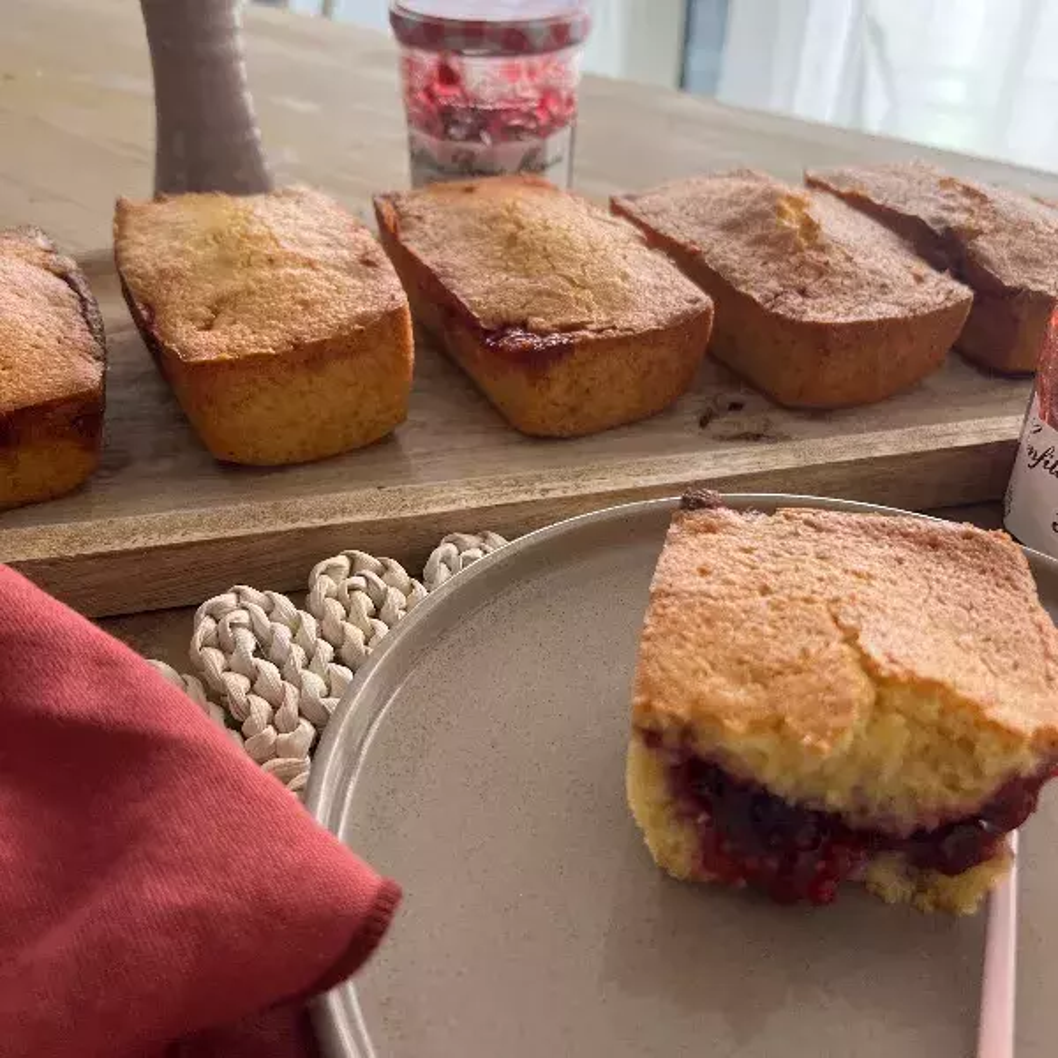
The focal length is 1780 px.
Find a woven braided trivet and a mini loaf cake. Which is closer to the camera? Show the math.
Woven braided trivet: at (304, 649), depth: about 30.5 cm
Mini loaf cake: at (803, 288), depth: about 38.2 cm
Compare the depths: 30.5 < 38.2
Closer: woven braided trivet
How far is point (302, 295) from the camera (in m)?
0.361
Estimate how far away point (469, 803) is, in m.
0.279
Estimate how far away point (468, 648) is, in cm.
30.0
